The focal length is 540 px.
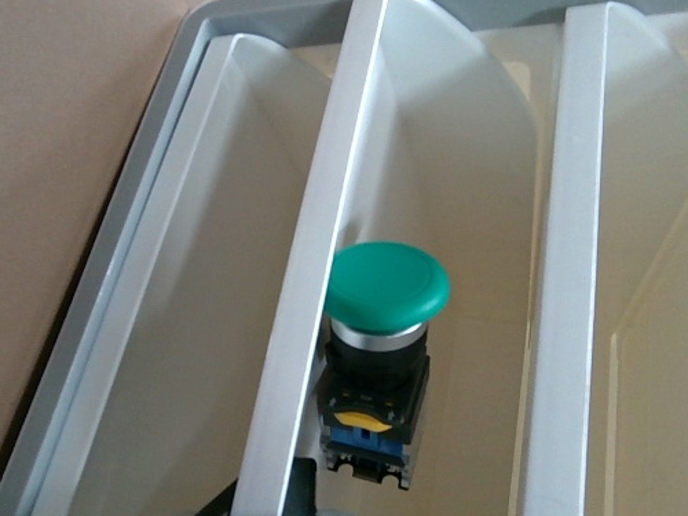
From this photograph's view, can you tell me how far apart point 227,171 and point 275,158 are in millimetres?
44

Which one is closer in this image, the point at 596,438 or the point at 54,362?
the point at 54,362

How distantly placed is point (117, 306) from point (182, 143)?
6.6 cm

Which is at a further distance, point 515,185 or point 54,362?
point 515,185

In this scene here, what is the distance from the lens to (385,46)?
0.200 metres

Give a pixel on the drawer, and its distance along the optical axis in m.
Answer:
[325,308], 0.148 m

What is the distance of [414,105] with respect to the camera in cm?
22.8

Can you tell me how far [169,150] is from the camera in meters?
0.197

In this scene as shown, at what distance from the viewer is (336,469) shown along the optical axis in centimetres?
18.1

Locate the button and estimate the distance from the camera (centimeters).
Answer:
[383,352], 15.0 centimeters

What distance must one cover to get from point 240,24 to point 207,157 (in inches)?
2.30

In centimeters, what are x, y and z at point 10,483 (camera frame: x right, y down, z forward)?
(-10.0, 6.8, 14.9)

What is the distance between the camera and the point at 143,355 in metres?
0.177

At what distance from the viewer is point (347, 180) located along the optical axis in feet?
0.533

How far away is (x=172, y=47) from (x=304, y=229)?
113 millimetres

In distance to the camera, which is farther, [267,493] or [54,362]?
[54,362]

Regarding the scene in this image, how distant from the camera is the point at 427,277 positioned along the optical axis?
0.492ft

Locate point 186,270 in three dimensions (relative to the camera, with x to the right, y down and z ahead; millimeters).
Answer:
(-59, 5, 196)

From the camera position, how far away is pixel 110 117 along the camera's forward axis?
7.40 inches
